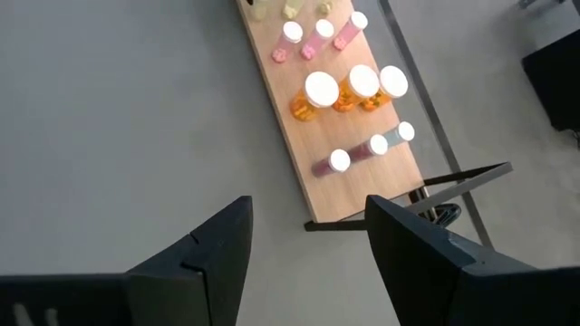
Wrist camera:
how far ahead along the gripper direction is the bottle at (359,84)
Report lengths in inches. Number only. 11.4
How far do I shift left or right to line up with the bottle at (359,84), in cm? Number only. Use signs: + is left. -8.2
